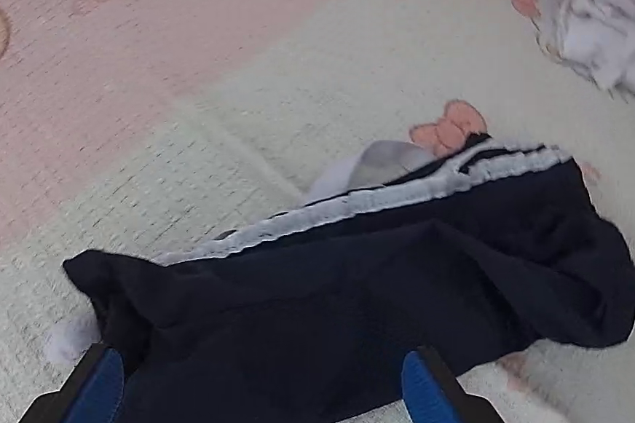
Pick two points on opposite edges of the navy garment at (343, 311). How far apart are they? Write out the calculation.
Real span ≈ 9.6 cm
Edge pixels: (309, 206), (375, 408)
Span in the image = √((375 - 309)² + (408 - 206)²) = 213 px
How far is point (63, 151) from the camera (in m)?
0.259
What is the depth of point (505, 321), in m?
0.185
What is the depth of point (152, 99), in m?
0.271
